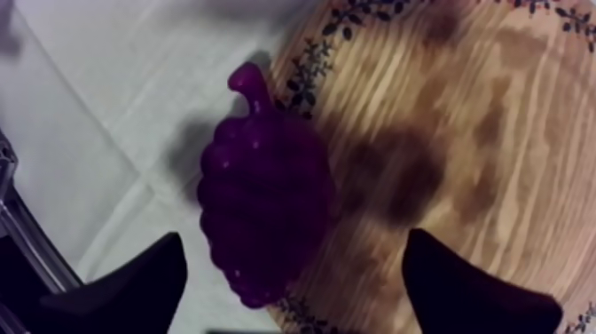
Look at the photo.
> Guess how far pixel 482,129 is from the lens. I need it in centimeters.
18.0
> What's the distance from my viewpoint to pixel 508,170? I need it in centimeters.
18.2
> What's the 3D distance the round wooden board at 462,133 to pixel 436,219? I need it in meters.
0.053
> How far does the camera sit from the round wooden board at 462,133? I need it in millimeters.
182
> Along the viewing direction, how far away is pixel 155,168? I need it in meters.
0.209
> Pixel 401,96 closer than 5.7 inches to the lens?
No
